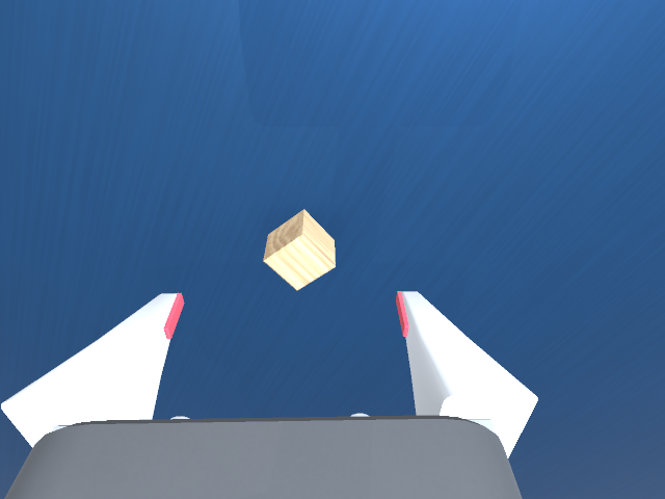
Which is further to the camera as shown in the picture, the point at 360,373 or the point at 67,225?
the point at 360,373

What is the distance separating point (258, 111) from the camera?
12.8cm

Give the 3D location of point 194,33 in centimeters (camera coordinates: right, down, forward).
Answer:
(-3.8, -5.9, 11.6)

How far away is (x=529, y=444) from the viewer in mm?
246

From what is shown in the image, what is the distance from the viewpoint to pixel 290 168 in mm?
140

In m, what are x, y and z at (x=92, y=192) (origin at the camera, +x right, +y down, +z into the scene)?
(-0.081, -0.019, 0.144)

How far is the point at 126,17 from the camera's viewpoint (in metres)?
0.11

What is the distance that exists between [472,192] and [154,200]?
0.360 feet

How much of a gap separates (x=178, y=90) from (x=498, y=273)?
5.20 inches

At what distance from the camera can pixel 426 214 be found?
0.497 feet

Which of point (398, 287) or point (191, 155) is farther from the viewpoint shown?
point (398, 287)

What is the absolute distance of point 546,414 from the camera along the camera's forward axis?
8.97 inches

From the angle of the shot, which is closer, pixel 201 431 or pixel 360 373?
pixel 201 431

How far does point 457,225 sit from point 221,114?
89 mm

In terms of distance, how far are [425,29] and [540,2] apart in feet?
0.10

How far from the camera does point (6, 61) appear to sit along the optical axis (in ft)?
0.39

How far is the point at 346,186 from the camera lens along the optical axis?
0.14 metres
